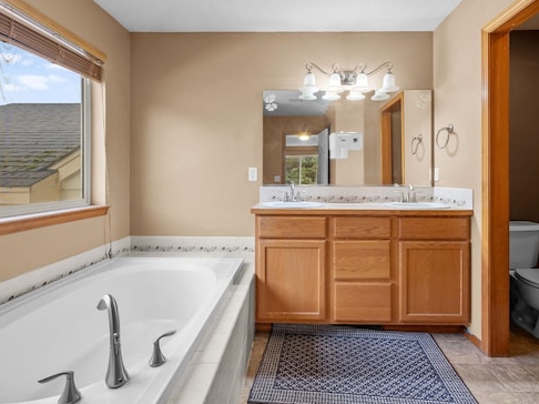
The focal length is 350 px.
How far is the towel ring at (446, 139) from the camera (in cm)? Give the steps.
Endpoints: (452, 124), (438, 148)
Actual size ≈ 21.4 cm
Apparent size = √((452 - 438)² + (148 - 124)²) = 28 px
Depth = focal length × actual size / apparent size = 350 × 21.4 / 28 = 267.5 cm
